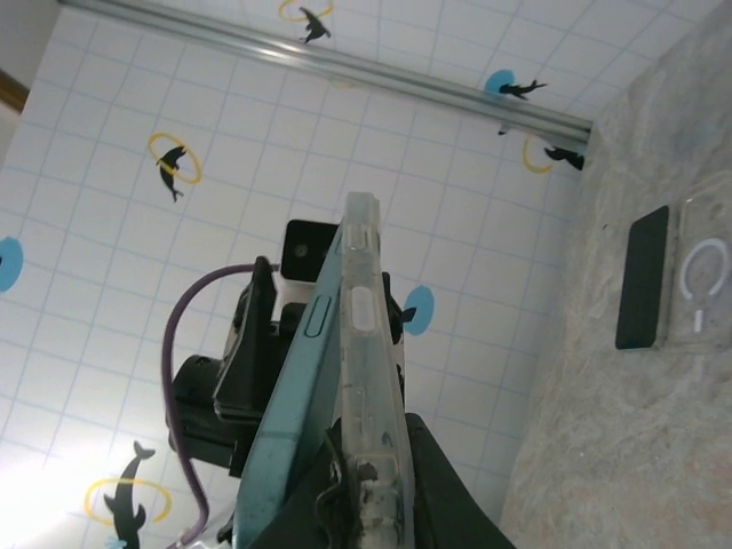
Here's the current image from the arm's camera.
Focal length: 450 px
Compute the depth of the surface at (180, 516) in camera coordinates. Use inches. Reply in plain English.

I'd say 28 in.

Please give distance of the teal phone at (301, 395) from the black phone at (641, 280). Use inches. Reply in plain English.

Somewhere around 18 in.

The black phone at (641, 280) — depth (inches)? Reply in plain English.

About 18 in from the camera.

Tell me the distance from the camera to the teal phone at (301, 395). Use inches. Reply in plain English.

It's 4 in away.

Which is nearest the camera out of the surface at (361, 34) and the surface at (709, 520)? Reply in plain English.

The nearer one is the surface at (709, 520).

